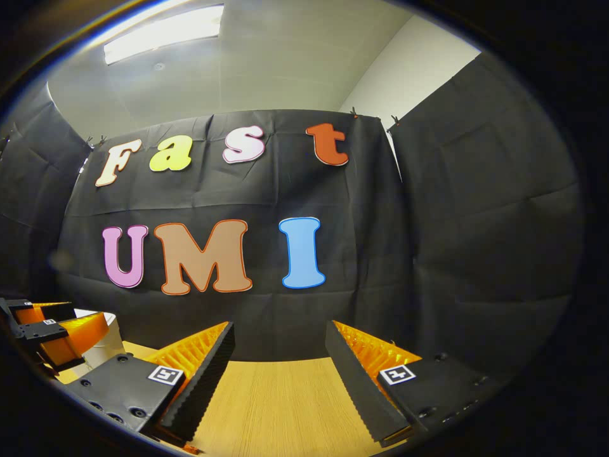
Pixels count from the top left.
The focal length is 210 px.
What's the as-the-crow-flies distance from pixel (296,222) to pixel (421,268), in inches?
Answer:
approx 20.1 inches
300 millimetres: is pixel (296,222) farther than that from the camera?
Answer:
yes
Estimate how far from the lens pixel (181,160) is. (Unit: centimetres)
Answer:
That's 75.4 centimetres.
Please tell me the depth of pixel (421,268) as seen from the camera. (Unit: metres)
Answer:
0.696 metres from the camera.
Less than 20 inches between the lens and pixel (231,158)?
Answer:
no
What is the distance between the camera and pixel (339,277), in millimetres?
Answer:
673 millimetres or so.
